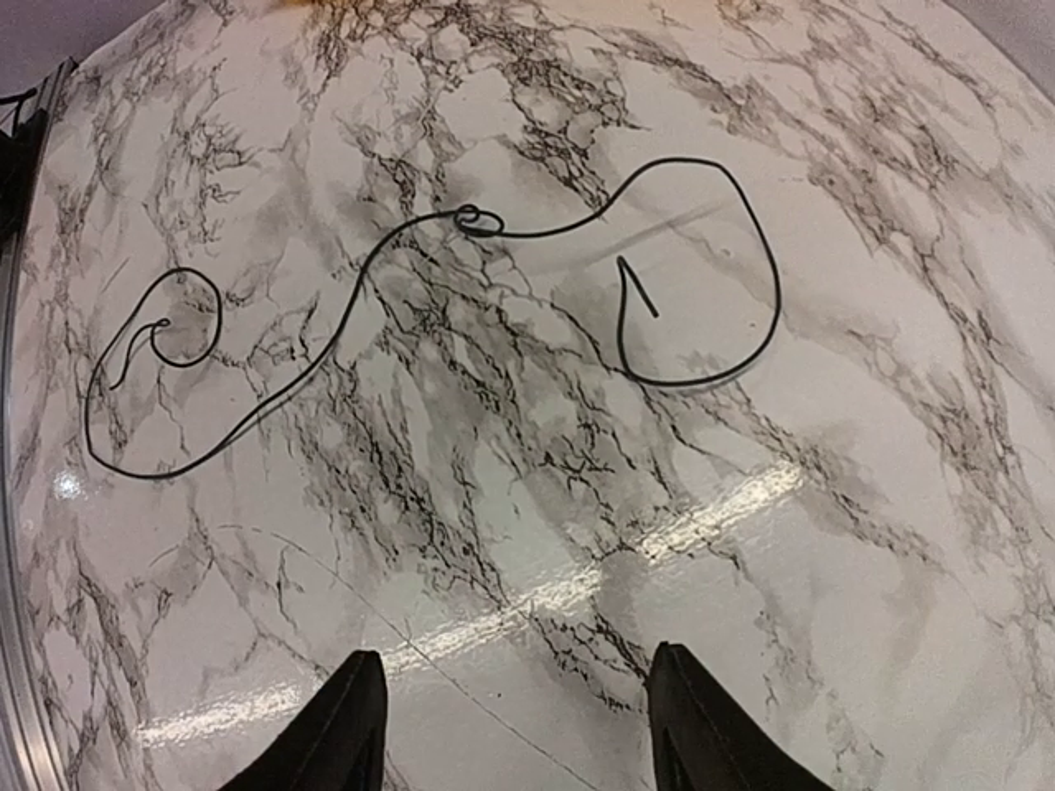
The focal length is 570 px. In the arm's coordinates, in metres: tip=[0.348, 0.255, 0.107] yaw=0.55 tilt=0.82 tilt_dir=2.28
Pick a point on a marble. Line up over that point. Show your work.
Marble: pixel (473, 506)
Going straight down, the gripper lands at: (565, 636)
Gap right in the image: about -0.032 m
Gap up in the image: about 0.048 m
Image right, in the arm's axes = (cos(yaw), sin(yaw)) = (cos(0.55), sin(0.55)) = (0.853, 0.523)
Image up, in the arm's axes = (-sin(yaw), cos(yaw)) = (-0.523, 0.853)
Move = gap right * image right + gap up * image up = -0.032 * (0.853, 0.523) + 0.048 * (-0.523, 0.853) = (-0.052, 0.024) m
New position = tip + move = (0.348, 0.255) + (-0.052, 0.024) = (0.296, 0.279) m
Distance to move = sqrt((-0.052)^2 + 0.024^2) = 0.057 m
Lined up before moving (within 0.02 m)? 0.057 >= 0.02, so no
